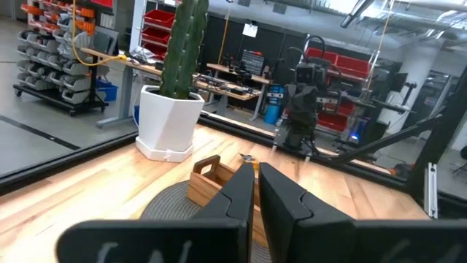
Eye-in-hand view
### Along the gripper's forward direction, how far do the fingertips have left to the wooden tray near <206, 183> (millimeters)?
231

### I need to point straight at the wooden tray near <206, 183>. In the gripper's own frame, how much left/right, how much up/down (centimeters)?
5.7 to the left, 14.9 down

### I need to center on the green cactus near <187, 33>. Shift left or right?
left

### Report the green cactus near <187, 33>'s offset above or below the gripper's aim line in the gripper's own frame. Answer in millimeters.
82 up

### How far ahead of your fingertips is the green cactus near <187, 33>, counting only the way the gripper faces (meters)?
0.390

